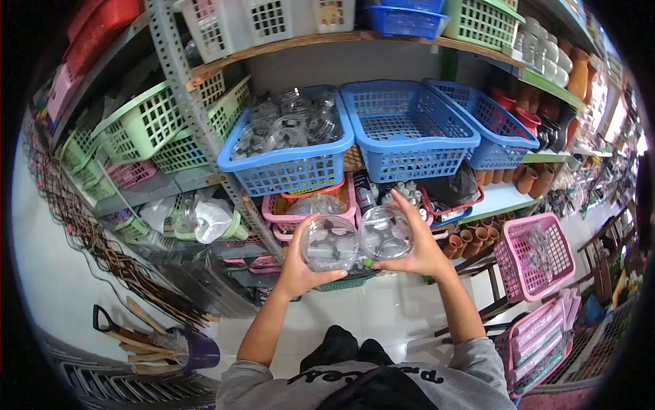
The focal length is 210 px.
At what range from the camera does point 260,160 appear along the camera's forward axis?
420 mm

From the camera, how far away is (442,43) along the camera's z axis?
29.7cm

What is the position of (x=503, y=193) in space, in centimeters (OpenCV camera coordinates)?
(100.0, -5.7, 91.6)

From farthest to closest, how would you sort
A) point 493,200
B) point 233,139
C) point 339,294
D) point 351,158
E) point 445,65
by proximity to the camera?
point 339,294 > point 493,200 > point 445,65 > point 351,158 > point 233,139

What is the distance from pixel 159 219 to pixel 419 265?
2.627ft

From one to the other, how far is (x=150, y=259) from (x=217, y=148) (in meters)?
0.908

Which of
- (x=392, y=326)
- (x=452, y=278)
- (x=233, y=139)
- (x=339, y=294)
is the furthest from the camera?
(x=339, y=294)

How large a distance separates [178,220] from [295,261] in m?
0.604

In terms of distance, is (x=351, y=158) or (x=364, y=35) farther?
(x=351, y=158)

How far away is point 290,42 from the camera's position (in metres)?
0.294

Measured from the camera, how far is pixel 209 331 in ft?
3.735

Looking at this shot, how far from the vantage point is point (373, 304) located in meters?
1.272

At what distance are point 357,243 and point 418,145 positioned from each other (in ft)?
0.786

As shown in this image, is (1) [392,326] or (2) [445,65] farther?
(1) [392,326]

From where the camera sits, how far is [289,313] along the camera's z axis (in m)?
1.265

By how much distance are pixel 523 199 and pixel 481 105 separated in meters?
0.719

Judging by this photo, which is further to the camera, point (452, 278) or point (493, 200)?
point (493, 200)

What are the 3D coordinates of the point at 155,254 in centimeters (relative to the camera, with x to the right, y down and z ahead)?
(-93.5, 26.9, 78.3)

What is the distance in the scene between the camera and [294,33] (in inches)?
11.07

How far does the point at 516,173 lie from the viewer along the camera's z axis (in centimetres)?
88.6

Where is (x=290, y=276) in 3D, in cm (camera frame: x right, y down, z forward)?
(-6.4, 11.4, 30.7)

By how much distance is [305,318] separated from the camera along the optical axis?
1239mm

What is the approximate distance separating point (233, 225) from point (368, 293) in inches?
41.83
